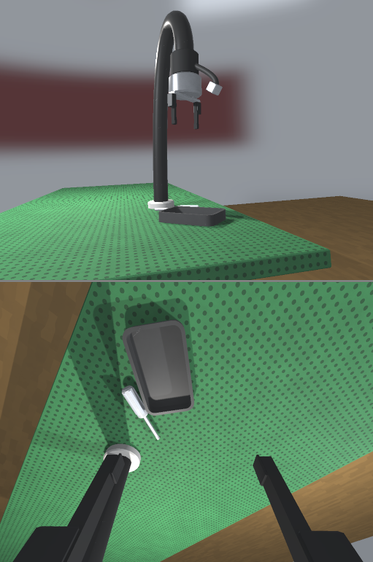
**Which is nearer to the camera, would you say: the tray at pixel (160, 366) or pixel (15, 367)?**
The tray at pixel (160, 366)

**Which is nearer to the camera, would you say: pixel (310, 509) or the screwdriver at pixel (138, 406)?**
The screwdriver at pixel (138, 406)

**Which is nearer to the camera, would you say: pixel (36, 481) or pixel (172, 298)?**
Pixel (172, 298)

**Which is nearer to the camera, would you say: pixel (99, 297) or pixel (24, 366)?**
Pixel (99, 297)

